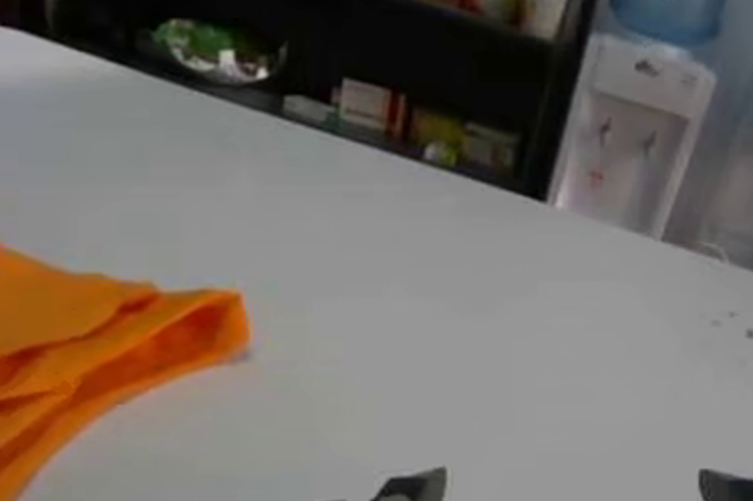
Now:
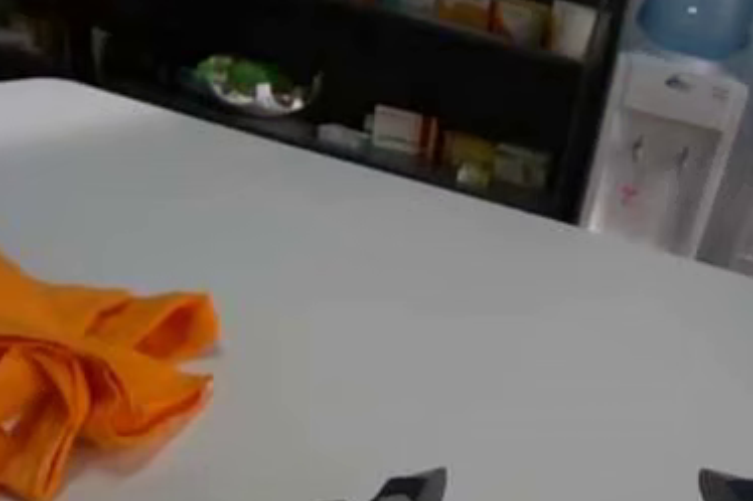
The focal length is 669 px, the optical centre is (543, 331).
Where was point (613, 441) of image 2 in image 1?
[557, 405]
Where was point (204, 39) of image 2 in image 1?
[165, 1]
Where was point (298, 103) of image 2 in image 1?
[263, 73]
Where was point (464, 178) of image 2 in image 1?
[431, 156]
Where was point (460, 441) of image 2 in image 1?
[404, 399]
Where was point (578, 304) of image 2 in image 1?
[532, 275]
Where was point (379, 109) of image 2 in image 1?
[347, 83]
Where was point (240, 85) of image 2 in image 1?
[201, 51]
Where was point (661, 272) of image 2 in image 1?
[617, 248]
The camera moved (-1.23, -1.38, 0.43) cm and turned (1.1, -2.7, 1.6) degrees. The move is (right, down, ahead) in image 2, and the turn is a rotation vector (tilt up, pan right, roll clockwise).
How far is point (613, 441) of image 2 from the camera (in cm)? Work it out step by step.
In image 1: (557, 405)
Lens distortion: small
Corrected for the turn = (557, 405) rotated by (-1.1, 2.7, -1.6) degrees = (591, 417)
Shift in y = 417 - 441 = -24 px
Pixels from centre = 417 - 331 = 86 px
Depth = (focal length * move down - pixels from centre * move ahead) / shift = (669 * (-1.38) - 86 * 0.43) / (-24) = (-923.22 - 36.98) / (-24) = -960.2 / (-24) = 40.0 cm
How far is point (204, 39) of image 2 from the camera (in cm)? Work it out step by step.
In image 1: (165, 1)
Lens distortion: small
Corrected for the turn = (165, 1) rotated by (-1.1, 2.7, -1.6) degrees = (200, 35)
Shift in x = 200 - 204 = -4 px, too small to triangulate
Depth: about 203.1 cm
